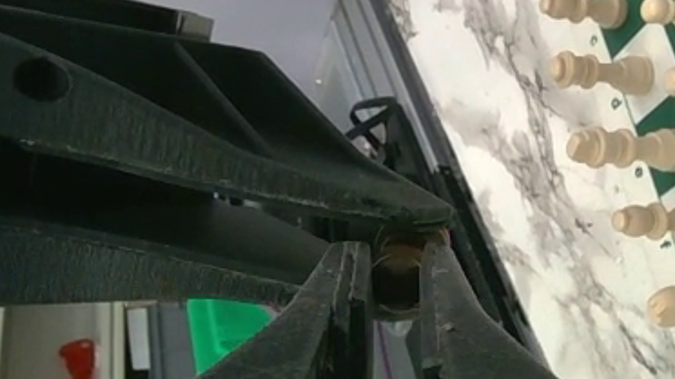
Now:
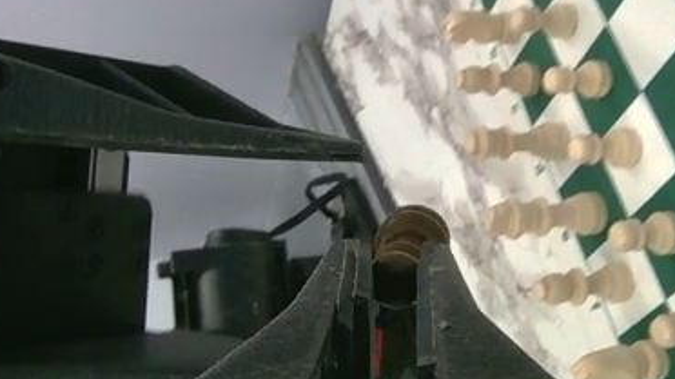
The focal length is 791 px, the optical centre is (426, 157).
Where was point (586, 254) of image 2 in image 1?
[660, 192]
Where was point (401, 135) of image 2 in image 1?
[458, 63]
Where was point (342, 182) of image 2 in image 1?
[388, 107]
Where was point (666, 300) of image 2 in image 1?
out of view
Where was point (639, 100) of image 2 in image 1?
out of view
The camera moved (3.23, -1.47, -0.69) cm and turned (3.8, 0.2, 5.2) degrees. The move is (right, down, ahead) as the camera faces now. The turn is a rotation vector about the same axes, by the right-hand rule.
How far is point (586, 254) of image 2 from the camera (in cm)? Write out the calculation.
Match in image 1: (660, 192)
Lens distortion: small
Without the rotation = (660, 192) rotated by (-3.8, -0.2, -5.2) degrees = (663, 223)
Parallax in x = 663 - 586 = 77 px
Pixels from centre = 663 - 426 = 237 px
Depth = (focal length · move right - pixels from centre · move ahead) / parallax = (791 · 3.23 - 237 · (-0.69)) / 77 = (2554.93 - (-163.53)) / 77 = 2718.46 / 77 = 35.3 cm
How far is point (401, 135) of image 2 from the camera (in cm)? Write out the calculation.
Match in image 1: (458, 63)
Lens distortion: small
Without the rotation = (458, 63) rotated by (-3.8, -0.2, -5.2) degrees = (449, 113)
Parallax in x = 449 - 401 = 48 px
Pixels from centre = 449 - 426 = 23 px
Depth = (focal length · move right - pixels from centre · move ahead) / parallax = (791 · 3.23 - 23 · (-0.69)) / 48 = (2554.93 - (-15.87)) / 48 = 2570.8 / 48 = 53.6 cm
